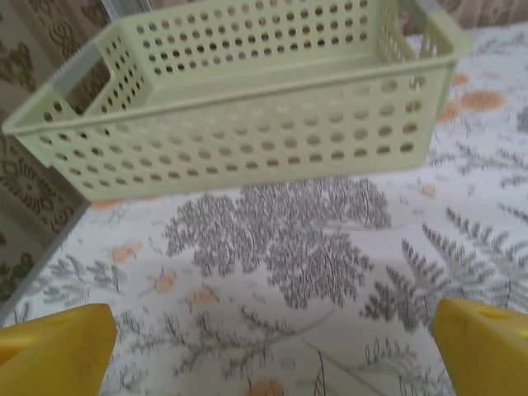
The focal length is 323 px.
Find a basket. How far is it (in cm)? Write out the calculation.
Location: (246, 124)
Endpoints: (9, 117), (456, 67)
Apparent span = sqrt((456 - 9)^2 + (117 - 67)^2) = 450 px
True span: about 28.4 cm
Depth = focal length * true span / apparent span = 323 * 28.4 / 450 = 20.4 cm
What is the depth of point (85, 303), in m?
0.204
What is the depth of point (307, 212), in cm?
21.9
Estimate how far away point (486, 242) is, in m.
0.179
